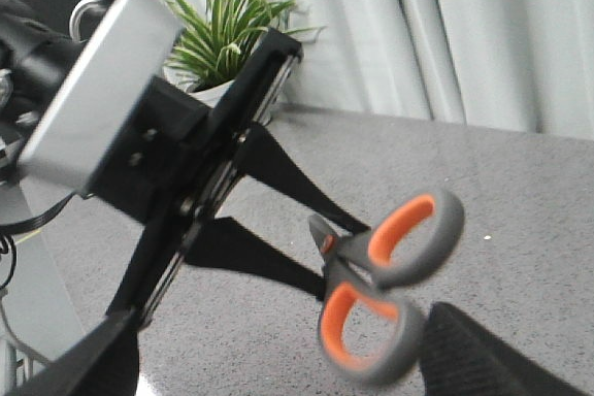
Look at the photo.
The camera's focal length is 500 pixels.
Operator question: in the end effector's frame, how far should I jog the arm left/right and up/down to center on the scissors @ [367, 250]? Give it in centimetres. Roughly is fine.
Move the gripper 4 cm to the right and 2 cm down.
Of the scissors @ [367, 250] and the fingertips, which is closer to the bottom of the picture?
The fingertips are nearer the bottom of the picture than the scissors @ [367, 250].
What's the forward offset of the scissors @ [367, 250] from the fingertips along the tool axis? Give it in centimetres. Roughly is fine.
Approximately 9 cm.
